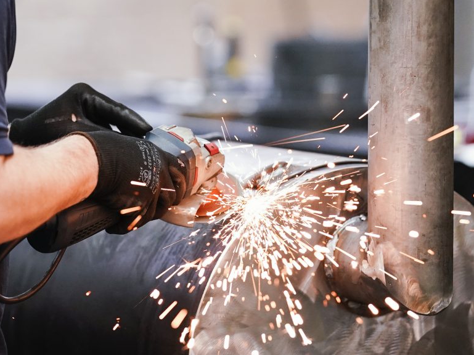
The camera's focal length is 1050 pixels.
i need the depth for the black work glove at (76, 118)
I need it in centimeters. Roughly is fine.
127 centimeters
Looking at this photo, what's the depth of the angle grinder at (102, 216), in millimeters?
1218 millimeters
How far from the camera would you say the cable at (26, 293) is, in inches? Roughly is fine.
49 inches
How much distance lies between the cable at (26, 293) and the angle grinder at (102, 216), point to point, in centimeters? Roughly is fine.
14 centimeters
